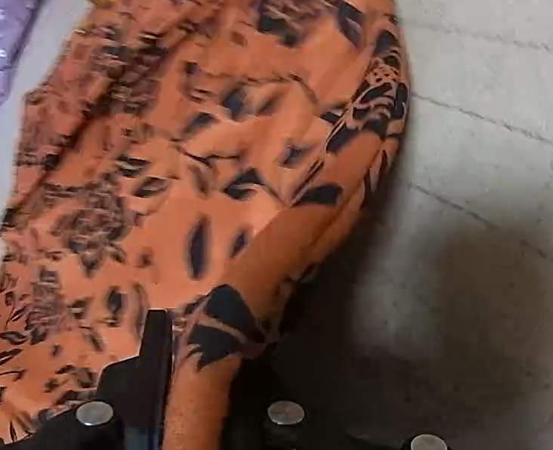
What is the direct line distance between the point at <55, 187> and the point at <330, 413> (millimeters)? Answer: Best guess: 337 millimeters.
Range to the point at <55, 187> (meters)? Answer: It's about 0.39 meters away.
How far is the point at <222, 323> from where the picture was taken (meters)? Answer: That's 0.10 meters.
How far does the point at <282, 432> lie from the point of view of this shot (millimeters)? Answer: The point at <282, 432> sits about 77 millimeters away.
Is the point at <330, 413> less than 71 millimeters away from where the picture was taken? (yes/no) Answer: no
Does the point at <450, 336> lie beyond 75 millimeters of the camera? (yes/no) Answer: yes
